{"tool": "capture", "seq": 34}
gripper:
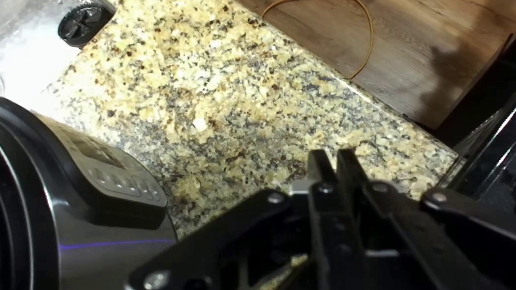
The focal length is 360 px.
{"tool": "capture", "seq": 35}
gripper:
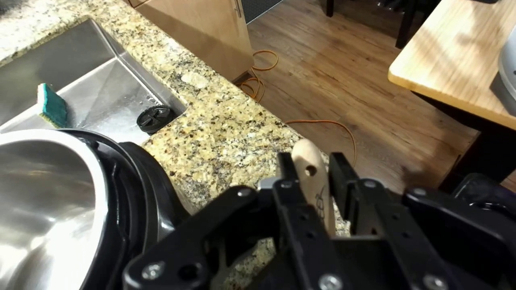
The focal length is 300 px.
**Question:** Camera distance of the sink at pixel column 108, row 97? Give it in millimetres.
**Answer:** 829 millimeters

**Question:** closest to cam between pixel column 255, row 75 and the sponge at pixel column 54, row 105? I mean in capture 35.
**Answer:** the sponge at pixel column 54, row 105

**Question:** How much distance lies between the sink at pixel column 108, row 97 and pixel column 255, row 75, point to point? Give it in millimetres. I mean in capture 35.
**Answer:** 1080 millimeters

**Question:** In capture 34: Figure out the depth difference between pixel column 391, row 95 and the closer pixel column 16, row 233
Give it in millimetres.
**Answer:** 1053 millimeters

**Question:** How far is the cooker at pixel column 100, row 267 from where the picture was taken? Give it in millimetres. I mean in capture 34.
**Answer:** 205 millimeters

